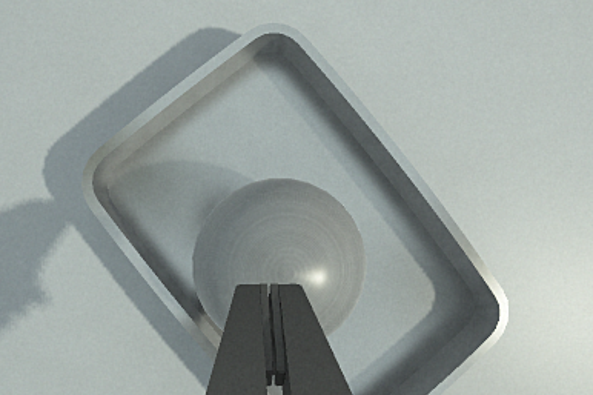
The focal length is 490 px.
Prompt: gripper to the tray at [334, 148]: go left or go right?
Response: right

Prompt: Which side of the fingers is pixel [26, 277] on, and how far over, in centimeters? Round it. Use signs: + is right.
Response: -10

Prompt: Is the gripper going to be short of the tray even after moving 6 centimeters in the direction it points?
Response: yes

